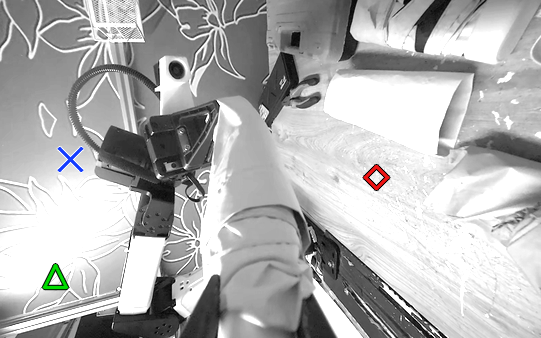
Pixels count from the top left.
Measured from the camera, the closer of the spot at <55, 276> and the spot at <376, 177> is the spot at <376, 177>.
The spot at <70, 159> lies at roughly 613 millimetres from the camera.
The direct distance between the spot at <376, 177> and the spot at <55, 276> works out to 914 millimetres.
